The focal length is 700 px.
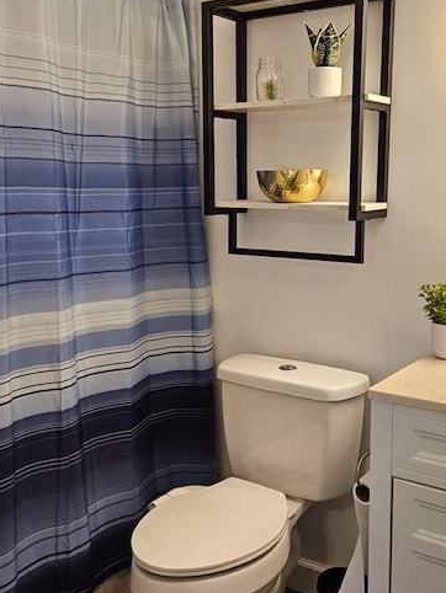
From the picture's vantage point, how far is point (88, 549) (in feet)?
7.13

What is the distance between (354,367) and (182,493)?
25.7 inches

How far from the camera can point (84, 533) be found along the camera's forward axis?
2.15 meters

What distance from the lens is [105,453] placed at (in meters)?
2.22

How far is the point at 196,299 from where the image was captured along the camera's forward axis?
242cm

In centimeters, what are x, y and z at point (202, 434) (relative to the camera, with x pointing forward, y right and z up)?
(247, -7, -49)

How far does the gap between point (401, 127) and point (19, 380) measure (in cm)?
131

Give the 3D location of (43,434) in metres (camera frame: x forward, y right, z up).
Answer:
(2.02, -0.51, -0.39)

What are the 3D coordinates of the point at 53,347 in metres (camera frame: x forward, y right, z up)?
(2.01, -0.48, -0.14)

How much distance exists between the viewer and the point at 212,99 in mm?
2189

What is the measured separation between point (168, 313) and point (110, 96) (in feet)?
2.41

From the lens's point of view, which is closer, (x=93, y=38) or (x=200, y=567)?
(x=200, y=567)

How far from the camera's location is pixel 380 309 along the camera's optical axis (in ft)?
6.96

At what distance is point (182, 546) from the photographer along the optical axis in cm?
180

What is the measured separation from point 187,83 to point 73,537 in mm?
1493

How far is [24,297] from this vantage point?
6.35 ft

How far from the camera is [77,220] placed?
2076 millimetres

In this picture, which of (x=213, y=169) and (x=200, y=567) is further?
(x=213, y=169)

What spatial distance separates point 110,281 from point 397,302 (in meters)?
0.89

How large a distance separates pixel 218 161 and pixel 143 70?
1.26 ft

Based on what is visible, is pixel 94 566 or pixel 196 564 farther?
pixel 94 566
